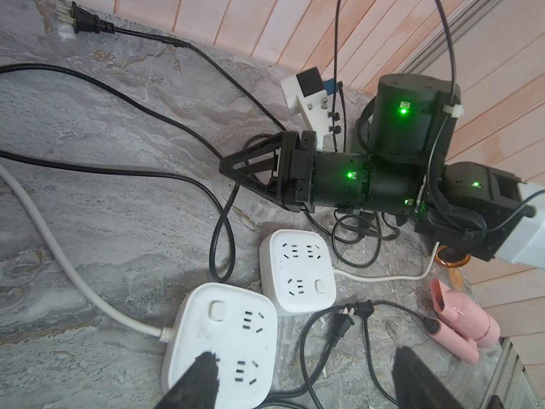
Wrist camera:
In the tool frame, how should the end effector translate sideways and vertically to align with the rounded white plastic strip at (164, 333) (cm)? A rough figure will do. 12 to the left and 10 down
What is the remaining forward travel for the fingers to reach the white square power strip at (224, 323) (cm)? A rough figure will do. 11
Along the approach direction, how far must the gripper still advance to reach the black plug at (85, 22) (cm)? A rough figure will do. 30
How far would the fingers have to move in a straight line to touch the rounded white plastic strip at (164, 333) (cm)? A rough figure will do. 18
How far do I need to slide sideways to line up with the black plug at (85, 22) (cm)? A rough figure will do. 25 to the left
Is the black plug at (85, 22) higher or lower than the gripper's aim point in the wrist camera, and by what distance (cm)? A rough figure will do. 13 up
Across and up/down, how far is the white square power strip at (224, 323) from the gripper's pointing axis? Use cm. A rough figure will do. 8 to the left and 11 down
